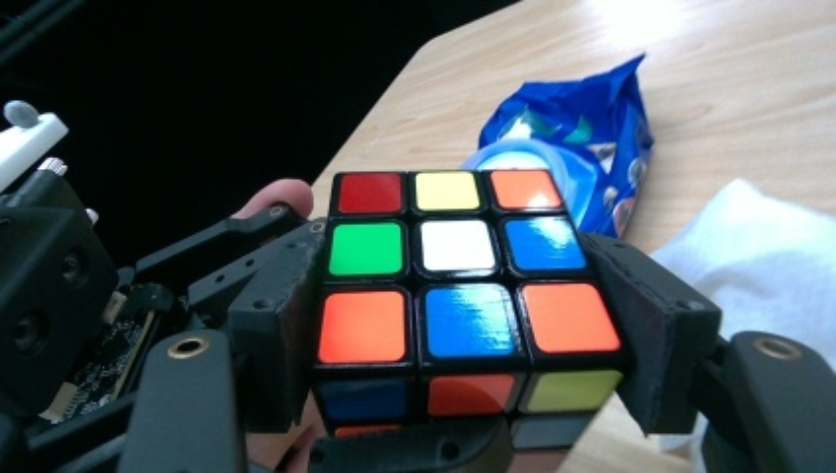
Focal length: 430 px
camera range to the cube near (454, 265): 91 millimetres
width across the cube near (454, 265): 56 millimetres
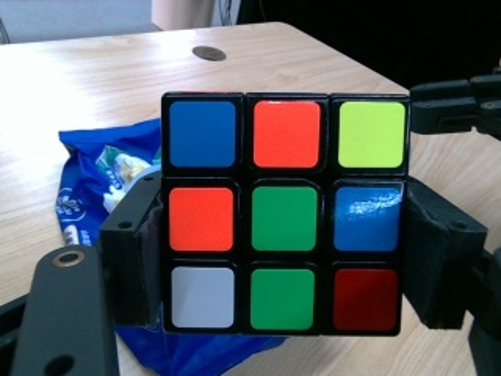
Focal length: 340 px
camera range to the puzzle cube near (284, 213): 86 millimetres
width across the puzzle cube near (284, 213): 61 millimetres
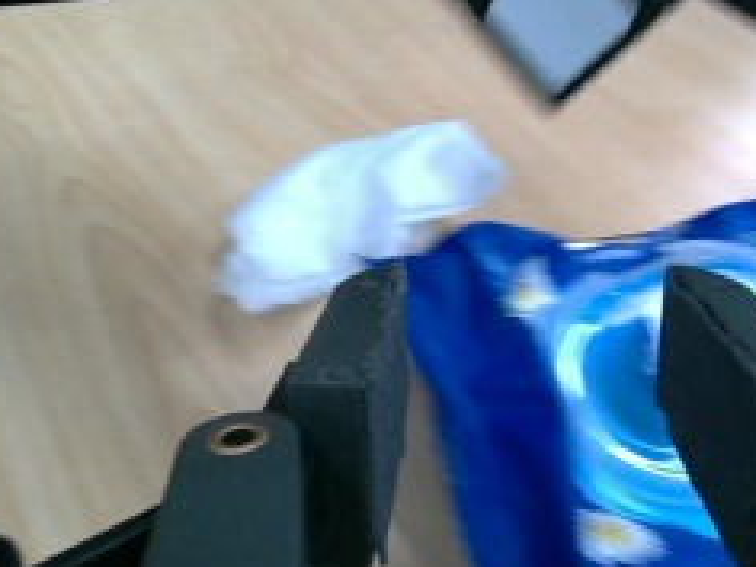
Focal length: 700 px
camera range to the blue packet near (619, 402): 198 millimetres
